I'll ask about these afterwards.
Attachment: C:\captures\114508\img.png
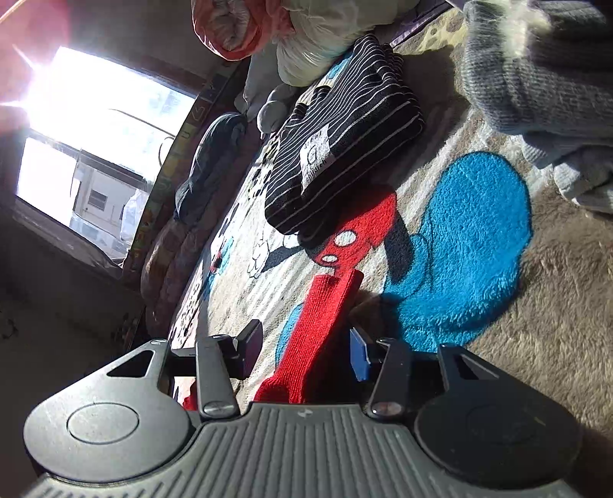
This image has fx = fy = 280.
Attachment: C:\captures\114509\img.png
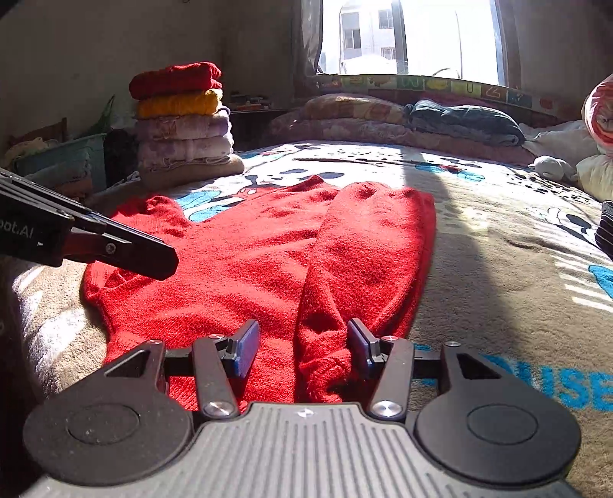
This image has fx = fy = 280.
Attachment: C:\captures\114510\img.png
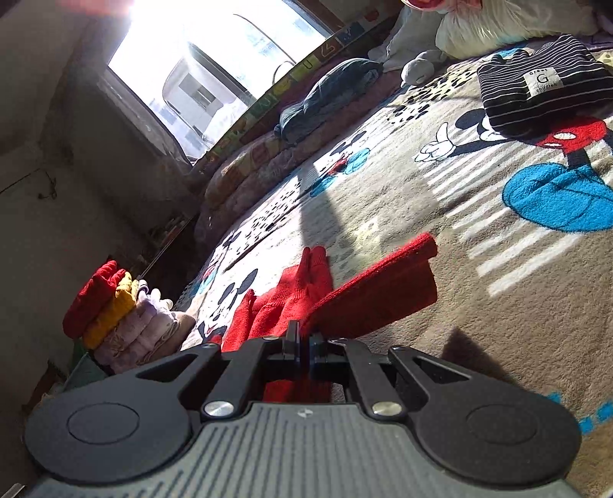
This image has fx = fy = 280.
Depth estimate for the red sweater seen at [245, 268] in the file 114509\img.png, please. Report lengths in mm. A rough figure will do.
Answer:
219
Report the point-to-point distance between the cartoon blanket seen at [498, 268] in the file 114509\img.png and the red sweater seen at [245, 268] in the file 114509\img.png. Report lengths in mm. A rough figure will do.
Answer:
221
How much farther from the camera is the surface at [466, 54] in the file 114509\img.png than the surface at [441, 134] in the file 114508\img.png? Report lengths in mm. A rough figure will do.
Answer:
1015
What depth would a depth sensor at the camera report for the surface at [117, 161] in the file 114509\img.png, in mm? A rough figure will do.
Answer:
1140
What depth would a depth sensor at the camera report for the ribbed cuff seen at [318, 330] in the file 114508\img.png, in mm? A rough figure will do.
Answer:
136
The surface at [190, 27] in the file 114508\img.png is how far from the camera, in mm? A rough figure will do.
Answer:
1135
